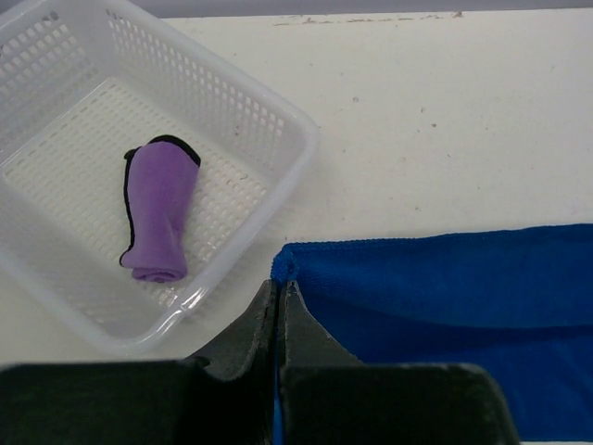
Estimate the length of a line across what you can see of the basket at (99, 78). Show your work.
Physical size ≈ 26.7 cm
Edge pixels: (18, 279), (191, 40)
Size in the image = √((191 − 18)² + (279 − 40)²) = 295 px
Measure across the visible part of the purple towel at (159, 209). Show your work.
Physical size ≈ 14.9 cm
Edge pixels: (157, 282), (163, 135)
Size in the image = √((163 − 157)² + (282 − 135)²) = 147 px
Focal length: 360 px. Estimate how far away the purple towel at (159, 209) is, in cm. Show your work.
Depth = focal length × physical size / size in the image = 360 × 14.9 / 147 = 36.5 cm
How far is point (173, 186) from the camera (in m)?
0.36
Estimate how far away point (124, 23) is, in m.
0.39
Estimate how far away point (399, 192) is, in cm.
43.2
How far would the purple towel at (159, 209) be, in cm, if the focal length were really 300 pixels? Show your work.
Depth = focal length × physical size / size in the image = 300 × 14.9 / 147 = 30.4 cm
